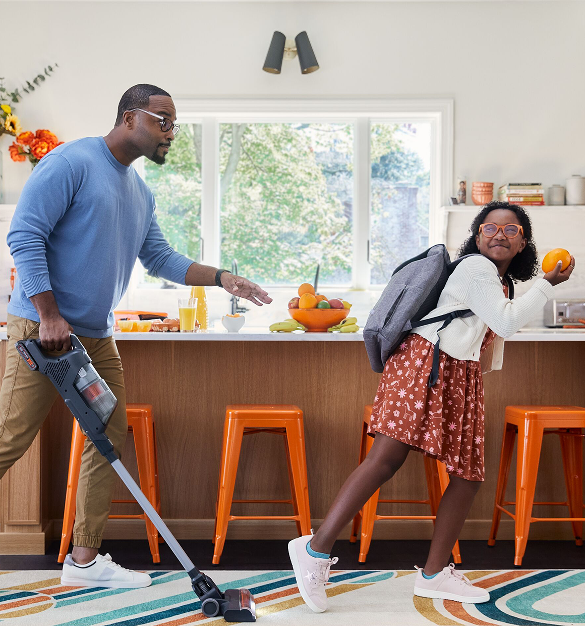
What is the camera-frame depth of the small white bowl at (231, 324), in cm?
254.3
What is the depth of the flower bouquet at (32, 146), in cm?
404.3
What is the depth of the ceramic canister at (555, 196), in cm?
409.0
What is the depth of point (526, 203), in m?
4.020
